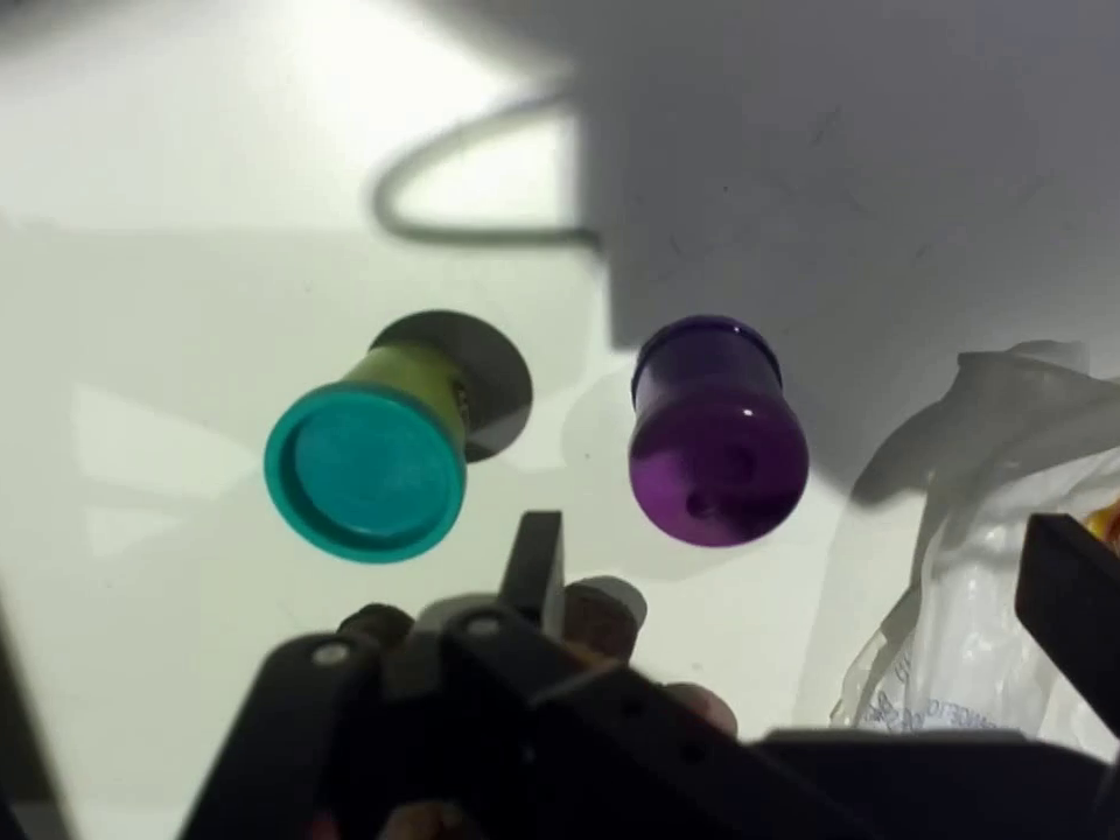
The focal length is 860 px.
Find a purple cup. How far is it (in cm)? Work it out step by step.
Position in the image: (716, 456)
Edge pixels: (632, 432), (803, 432)
Apparent size = 803 - 632 = 171 px
Real size ≈ 4.2 cm
Distance = focal length * real size / apparent size = 860 * 4.2 / 171 = 21.1 cm
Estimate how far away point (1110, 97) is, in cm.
22.5
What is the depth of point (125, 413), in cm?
27.4
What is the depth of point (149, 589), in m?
0.30
